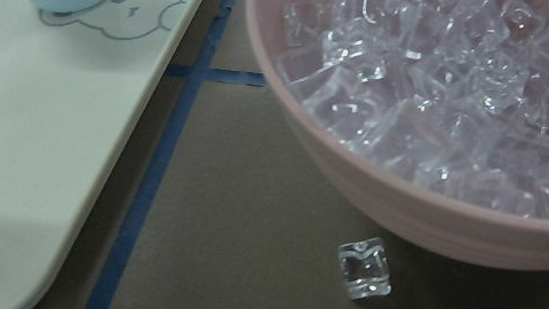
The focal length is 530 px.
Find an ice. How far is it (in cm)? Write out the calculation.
Pixel: (361, 260)
Edge pixels: (359, 242), (369, 296)
Span in the image = sqrt((369 - 359)^2 + (296 - 242)^2) = 55 px
Physical span ≈ 2.4 cm
Depth = focal length * physical span / span in the image = 530 * 2.4 / 55 = 23.1 cm
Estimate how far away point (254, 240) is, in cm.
23.9
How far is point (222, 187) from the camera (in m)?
0.257
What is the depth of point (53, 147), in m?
0.271
